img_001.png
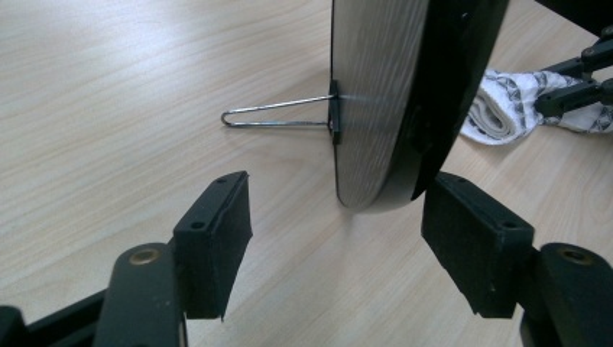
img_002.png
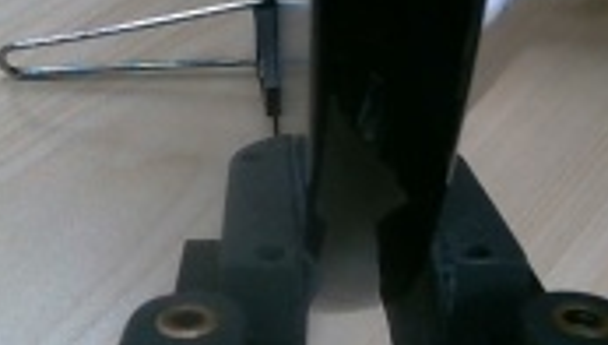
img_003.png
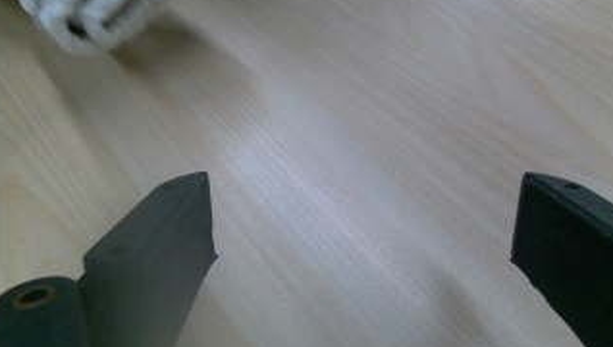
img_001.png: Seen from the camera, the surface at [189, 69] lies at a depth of 22.7cm.
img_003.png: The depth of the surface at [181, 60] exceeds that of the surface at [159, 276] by 11.4cm.
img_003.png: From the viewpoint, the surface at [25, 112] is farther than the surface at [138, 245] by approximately 10.7cm.
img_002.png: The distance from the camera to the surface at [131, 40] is 21.8cm.
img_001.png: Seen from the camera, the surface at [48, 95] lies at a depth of 19.1cm.
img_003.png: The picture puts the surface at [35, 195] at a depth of 15.3cm.
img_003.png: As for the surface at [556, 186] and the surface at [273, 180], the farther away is the surface at [273, 180].
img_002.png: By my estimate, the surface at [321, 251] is 8.2cm from the camera.
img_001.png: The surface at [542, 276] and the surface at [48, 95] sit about 25.2cm from each other.
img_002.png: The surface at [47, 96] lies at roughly 20.3cm from the camera.
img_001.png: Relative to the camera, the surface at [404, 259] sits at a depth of 18.0cm.
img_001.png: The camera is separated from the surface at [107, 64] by 21.4cm.
